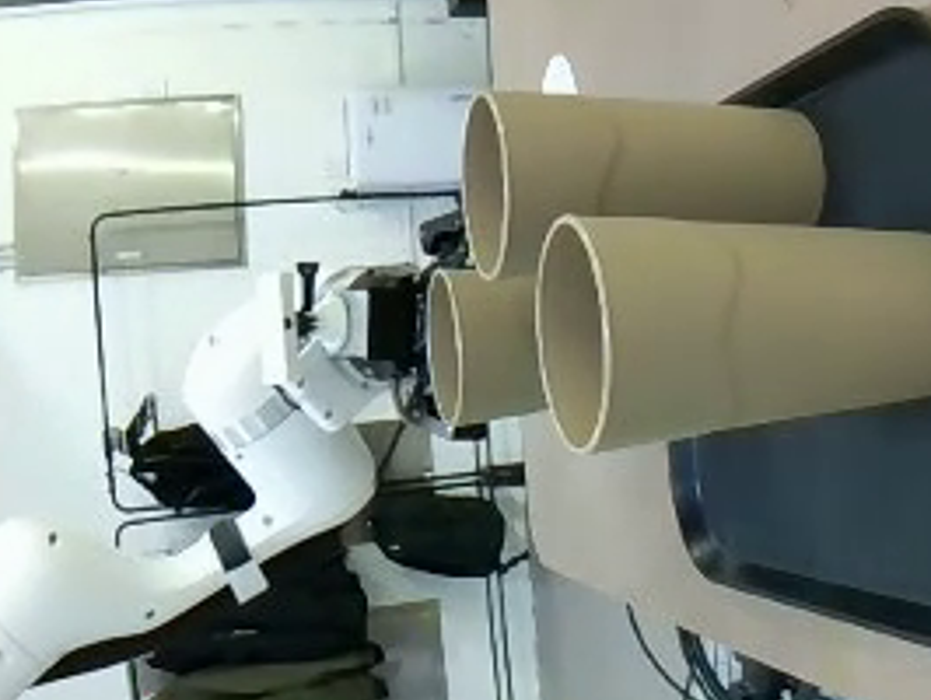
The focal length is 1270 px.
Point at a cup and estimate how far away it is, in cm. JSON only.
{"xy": [547, 155], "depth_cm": 54.2}
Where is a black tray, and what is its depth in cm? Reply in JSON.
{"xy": [873, 516], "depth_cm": 57.6}
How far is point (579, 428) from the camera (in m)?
0.478
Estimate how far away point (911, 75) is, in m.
0.503
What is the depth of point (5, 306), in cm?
378.0
